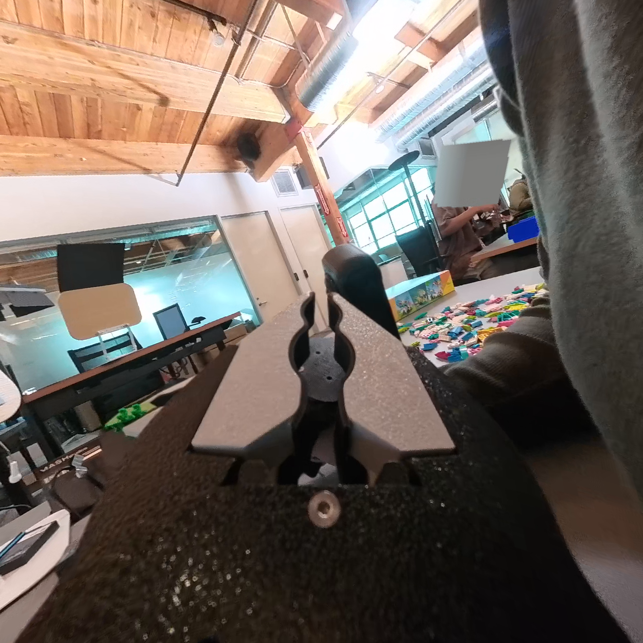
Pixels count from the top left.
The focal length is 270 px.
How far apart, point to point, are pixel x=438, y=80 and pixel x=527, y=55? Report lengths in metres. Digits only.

5.29

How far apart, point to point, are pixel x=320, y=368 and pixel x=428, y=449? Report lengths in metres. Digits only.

0.13

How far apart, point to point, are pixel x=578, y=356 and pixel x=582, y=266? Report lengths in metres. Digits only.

0.04

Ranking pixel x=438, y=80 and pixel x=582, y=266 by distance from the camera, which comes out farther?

pixel x=438, y=80

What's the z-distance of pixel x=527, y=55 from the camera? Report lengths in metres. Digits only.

0.12

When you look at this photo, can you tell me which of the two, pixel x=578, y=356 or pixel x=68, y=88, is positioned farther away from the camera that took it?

pixel x=68, y=88

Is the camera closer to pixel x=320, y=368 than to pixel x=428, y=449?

No

